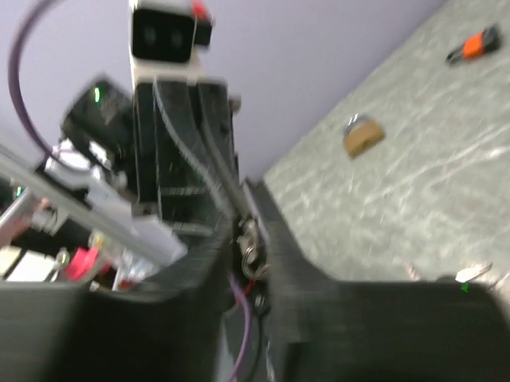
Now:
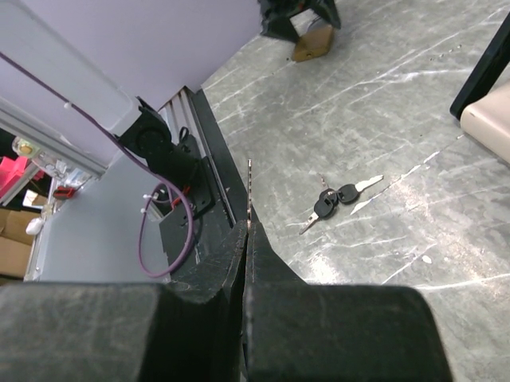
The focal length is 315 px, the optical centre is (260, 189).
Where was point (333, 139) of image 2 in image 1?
[416, 223]
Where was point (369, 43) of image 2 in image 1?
[437, 124]
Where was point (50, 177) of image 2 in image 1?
[116, 269]
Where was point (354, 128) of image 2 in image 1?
[439, 210]
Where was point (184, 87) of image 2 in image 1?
[246, 179]
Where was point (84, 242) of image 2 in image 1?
hidden
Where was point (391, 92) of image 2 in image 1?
[477, 171]
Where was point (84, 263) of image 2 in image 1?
hidden
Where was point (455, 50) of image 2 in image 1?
out of view
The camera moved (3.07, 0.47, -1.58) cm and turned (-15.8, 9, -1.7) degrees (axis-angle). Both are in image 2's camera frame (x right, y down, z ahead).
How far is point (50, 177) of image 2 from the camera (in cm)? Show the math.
Match in image 1: (116, 269)
Lens distortion: small
Without the rotation = (116, 269) rotated by (15.8, -9, 1.7) degrees = (55, 178)
Disparity in x = 55 - 50 = 5 px, too small to triangulate
Depth by eye: about 122.4 cm
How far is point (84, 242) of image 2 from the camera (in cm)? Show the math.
Match in image 1: hidden, so can't triangulate
Depth by eye: about 66.9 cm
